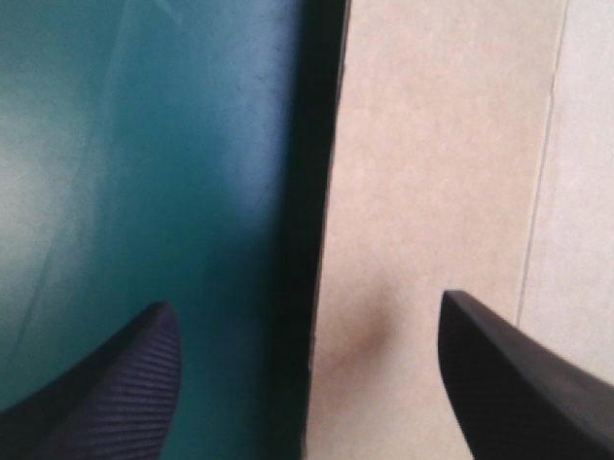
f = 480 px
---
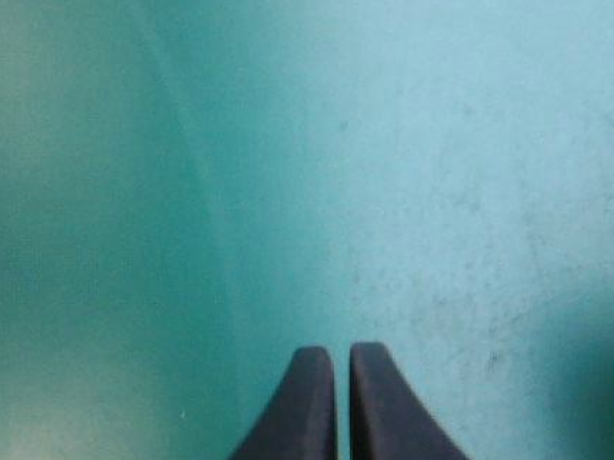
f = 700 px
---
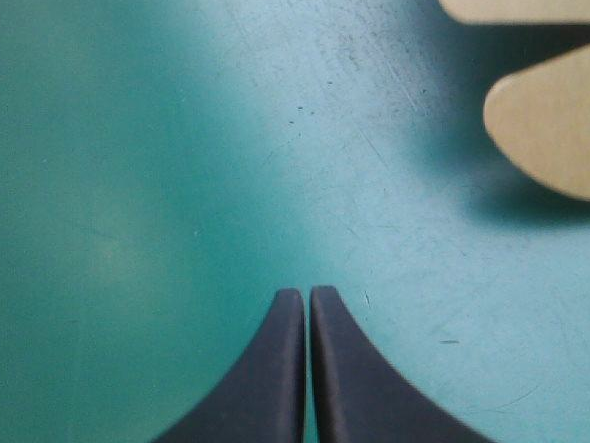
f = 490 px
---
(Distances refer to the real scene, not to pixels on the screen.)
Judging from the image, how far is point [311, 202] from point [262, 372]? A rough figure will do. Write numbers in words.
Twenty-four centimetres
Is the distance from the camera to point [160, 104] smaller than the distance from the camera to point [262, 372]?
No
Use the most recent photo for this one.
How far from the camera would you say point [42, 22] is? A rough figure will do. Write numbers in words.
Forty-two centimetres
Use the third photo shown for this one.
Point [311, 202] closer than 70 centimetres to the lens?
Yes
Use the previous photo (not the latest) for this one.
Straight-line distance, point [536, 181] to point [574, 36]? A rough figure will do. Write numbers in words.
Nine centimetres
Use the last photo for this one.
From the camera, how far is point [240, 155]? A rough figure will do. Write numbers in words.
Thirty-four centimetres
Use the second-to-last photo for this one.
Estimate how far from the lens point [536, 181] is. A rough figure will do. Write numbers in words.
Thirty-seven centimetres
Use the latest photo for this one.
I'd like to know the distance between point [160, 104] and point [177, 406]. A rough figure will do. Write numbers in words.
Twenty-one centimetres
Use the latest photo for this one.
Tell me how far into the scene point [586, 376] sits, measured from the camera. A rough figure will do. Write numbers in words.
Twenty-six centimetres
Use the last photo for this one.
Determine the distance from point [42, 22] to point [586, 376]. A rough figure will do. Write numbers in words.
Forty-seven centimetres
